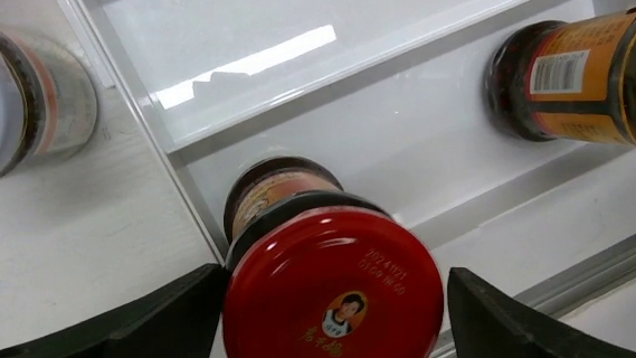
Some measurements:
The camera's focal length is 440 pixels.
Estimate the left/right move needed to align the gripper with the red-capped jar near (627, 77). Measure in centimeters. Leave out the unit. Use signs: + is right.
+10.9
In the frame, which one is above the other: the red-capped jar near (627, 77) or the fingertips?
the red-capped jar near (627, 77)
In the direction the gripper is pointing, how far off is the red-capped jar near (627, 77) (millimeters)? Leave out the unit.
65
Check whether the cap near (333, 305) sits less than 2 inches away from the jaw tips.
yes
